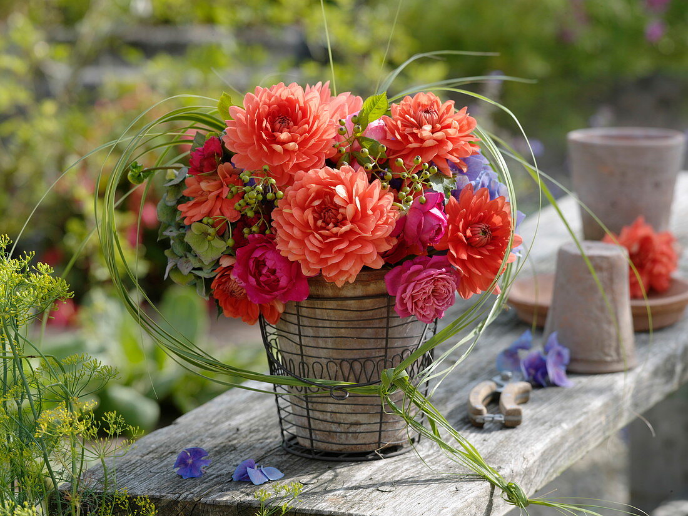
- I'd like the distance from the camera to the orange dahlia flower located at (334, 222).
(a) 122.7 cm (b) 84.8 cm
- b
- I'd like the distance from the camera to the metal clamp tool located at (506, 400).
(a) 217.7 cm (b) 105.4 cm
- b
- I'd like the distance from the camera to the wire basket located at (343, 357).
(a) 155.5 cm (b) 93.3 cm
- b
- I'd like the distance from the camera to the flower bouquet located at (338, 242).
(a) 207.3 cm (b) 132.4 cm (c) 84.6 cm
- c
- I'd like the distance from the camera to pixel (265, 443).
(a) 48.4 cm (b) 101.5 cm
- b
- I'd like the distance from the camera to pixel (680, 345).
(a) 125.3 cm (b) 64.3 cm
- a
